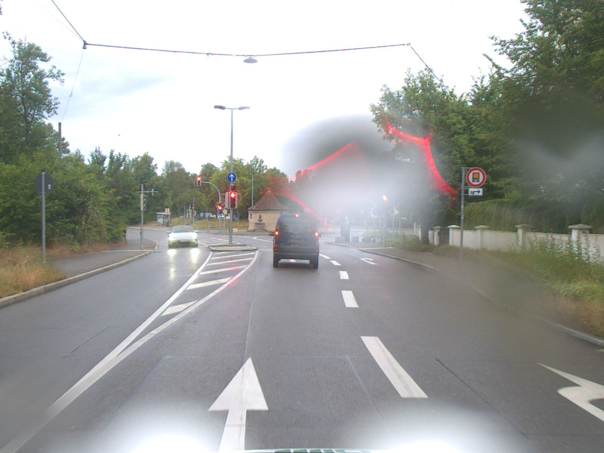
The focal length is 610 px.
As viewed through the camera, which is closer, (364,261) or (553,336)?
(553,336)

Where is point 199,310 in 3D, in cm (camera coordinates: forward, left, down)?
(1082, 181, 142)

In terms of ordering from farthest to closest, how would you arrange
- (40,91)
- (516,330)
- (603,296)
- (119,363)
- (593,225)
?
(40,91) > (593,225) > (603,296) > (516,330) > (119,363)

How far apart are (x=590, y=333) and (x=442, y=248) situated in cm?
2044

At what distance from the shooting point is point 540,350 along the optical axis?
25.5ft

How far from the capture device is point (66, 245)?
3106 centimetres

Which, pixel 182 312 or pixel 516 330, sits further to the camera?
pixel 182 312

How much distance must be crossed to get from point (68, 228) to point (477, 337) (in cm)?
2709

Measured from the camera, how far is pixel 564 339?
865cm

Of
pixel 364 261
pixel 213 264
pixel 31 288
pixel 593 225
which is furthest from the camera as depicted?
pixel 364 261

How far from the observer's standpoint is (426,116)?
1248 inches

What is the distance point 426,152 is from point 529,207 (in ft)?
30.4

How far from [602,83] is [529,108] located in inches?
137

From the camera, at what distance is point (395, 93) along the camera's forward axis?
3279 centimetres

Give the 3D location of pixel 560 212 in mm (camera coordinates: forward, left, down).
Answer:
(20394, -8579, -433)

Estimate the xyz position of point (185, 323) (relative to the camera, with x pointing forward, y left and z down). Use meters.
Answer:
(9.46, 1.80, 1.43)

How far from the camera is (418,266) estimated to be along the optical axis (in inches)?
910

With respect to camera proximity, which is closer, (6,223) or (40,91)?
(6,223)

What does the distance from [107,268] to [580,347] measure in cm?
1663

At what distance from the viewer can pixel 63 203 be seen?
1194 inches

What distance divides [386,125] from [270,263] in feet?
41.7

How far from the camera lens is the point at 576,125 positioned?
17.3m

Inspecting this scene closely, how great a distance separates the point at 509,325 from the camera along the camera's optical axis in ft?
32.1
